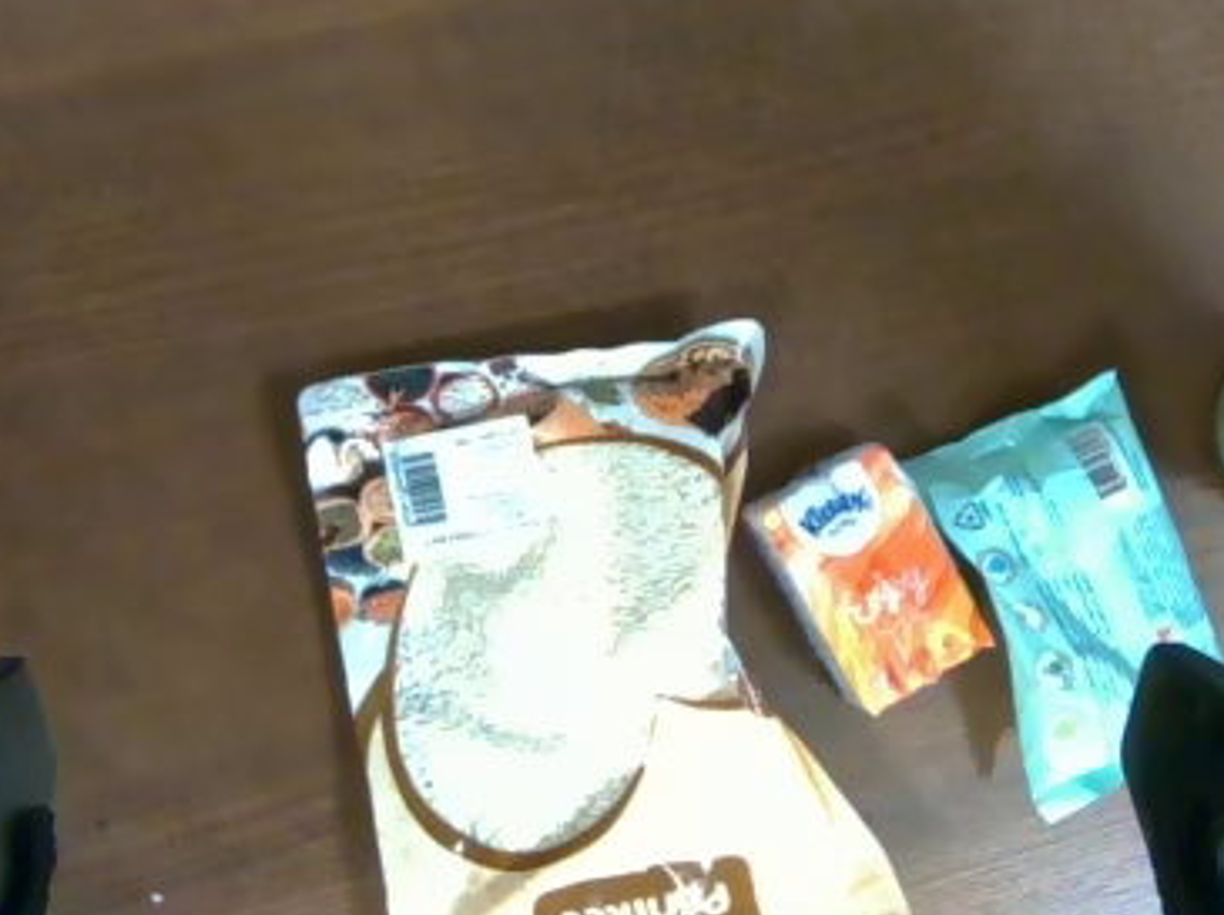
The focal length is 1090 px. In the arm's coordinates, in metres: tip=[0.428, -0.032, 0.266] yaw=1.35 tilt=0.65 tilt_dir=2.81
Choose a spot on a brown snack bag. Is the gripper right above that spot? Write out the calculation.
Brown snack bag: at (541, 628)
Spot straight below the gripper: (515, 586)
Offset right in the picture ≈ 0.008 m
Offset up in the picture ≈ -0.014 m
Picture right, in the arm's axes = (cos(yaw), sin(yaw)) = (cos(1.35), sin(1.35)) = (0.219, 0.976)
Picture up, in the arm's axes = (-sin(yaw), cos(yaw)) = (-0.976, 0.219)
Move = offset right × picture right + offset up × picture up = 0.008 × (0.219, 0.976) + (-0.014) × (-0.976, 0.219) = (0.015, 0.005) m
Goal = tip + move = (0.428, -0.032) + (0.015, 0.005) = (0.443, -0.027) m
Distance to move = √(0.015² + 0.005²) = 0.016 m
Lined up (within 0.02 m)? 0.016 < 0.02, so yes
